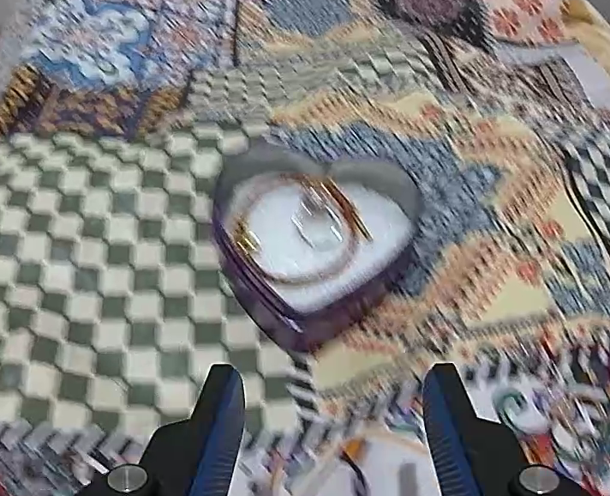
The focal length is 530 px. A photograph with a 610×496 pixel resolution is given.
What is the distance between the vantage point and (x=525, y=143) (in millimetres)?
293

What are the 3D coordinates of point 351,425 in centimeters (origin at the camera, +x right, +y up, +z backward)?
(1.7, -6.7, -19.0)

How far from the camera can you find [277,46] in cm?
50.4

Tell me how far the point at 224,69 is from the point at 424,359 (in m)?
0.34

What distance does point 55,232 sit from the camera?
0.799 ft

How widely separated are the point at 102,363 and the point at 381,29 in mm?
436

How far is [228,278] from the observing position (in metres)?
0.25

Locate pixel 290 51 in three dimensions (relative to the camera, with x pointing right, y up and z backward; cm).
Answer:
(-1.6, 19.0, -48.9)

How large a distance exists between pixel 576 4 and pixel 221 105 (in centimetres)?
55.0

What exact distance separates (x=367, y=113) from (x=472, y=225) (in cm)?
12.5

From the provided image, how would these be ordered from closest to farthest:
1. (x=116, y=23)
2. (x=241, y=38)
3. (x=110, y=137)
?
(x=110, y=137), (x=116, y=23), (x=241, y=38)

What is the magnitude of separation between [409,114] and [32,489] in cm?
31.2

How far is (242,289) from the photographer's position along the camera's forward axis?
236 millimetres

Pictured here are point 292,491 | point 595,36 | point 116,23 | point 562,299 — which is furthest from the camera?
point 595,36

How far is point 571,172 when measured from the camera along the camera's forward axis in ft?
0.93

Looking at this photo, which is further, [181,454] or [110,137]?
[110,137]

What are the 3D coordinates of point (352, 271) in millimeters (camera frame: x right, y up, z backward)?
(21, -10, -229)

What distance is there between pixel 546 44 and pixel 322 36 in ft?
0.96

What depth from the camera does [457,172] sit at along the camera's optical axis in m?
0.30

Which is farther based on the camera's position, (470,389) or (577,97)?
(577,97)

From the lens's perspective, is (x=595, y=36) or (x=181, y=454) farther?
(x=595, y=36)

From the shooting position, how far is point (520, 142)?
0.969 ft

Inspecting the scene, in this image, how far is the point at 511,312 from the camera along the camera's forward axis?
0.678 ft
